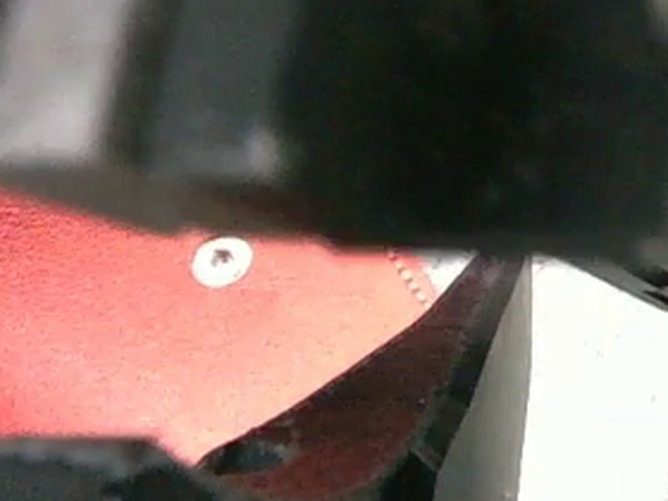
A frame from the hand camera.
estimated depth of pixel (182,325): 18.1 cm
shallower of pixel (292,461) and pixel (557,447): Pixel (292,461)
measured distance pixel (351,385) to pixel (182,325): 8.8 cm
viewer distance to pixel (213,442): 19.4 cm
